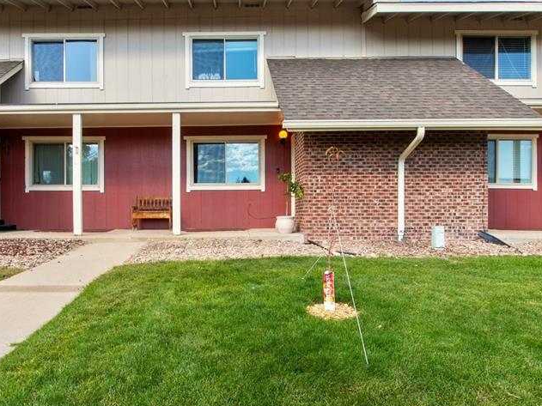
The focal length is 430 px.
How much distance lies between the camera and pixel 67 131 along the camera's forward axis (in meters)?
10.6

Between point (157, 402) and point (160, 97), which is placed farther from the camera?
point (160, 97)

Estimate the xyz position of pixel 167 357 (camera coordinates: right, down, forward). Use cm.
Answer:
(-70, 105, 282)

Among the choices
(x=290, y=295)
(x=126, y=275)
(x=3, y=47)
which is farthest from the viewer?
(x=3, y=47)

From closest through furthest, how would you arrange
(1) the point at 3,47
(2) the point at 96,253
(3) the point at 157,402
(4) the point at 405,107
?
(3) the point at 157,402 < (2) the point at 96,253 < (4) the point at 405,107 < (1) the point at 3,47

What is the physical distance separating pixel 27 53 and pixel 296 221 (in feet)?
25.7

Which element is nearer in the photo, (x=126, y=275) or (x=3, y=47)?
(x=126, y=275)

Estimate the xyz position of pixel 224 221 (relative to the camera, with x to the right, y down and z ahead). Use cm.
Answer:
(-118, 48, 1060)

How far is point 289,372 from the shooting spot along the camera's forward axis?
2641 millimetres

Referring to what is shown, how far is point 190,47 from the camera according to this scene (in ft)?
35.1

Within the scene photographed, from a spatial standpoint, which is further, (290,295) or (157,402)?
(290,295)

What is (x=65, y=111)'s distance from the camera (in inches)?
356

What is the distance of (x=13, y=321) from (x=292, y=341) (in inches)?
107

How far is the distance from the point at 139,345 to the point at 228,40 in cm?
933

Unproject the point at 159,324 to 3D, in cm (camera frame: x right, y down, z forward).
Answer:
(-93, 101, 344)

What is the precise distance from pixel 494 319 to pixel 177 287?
3.08 meters

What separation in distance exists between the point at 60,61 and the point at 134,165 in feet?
10.4

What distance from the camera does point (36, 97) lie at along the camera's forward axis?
33.6 feet

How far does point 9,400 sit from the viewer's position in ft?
7.31

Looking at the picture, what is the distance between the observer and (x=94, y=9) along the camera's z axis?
34.5 feet

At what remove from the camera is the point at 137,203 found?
34.4ft

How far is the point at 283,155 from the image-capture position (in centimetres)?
1068

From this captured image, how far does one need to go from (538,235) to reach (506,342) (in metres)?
7.09
